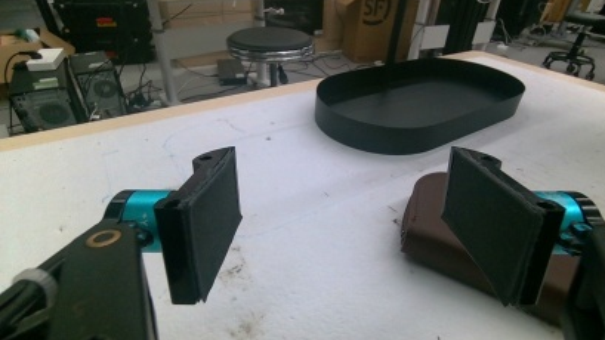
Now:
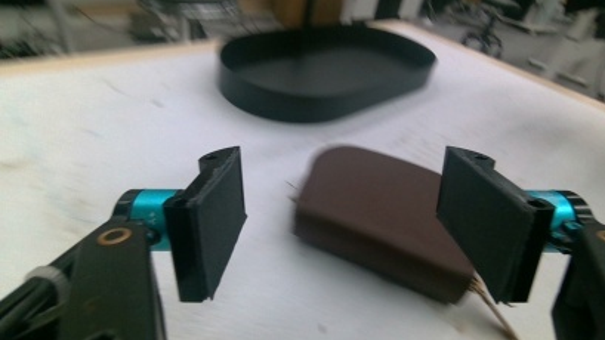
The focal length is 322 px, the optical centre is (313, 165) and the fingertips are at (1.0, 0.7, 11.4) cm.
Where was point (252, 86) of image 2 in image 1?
[347, 120]
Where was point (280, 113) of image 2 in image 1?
[374, 145]
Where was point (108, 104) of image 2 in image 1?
[231, 140]
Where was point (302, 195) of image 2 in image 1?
[403, 218]
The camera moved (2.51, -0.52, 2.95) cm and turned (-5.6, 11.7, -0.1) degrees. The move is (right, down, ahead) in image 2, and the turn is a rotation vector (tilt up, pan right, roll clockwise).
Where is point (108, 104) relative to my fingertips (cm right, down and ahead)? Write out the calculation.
Match in image 1: (231, 140)
Lens distortion: small
With the camera's turn undone = (231, 140) rotated by (5.6, -11.7, 0.1) degrees = (154, 104)
Shift in x = 154 − 108 = 46 px
Pixels from centre = 154 − 313 = -159 px
Depth = (focal length × move right − pixels from centre × move ahead) ÷ shift = (322 × 2.51 − (-159) × 2.95) ÷ 46 = (808.22 − (-469.05)) ÷ 46 = 1277.27 ÷ 46 = 27.8 cm
Right of the camera ≈ -17.9 cm
Down from the camera ≈ -5.4 cm
From the fingertips = (right, down, depth) − fingertips = (-17.9, -5.4, 27.8) − (1.0, 0.7, 11.4) = (-18.9, -6.1, 16.4) cm
Between the fingers? no
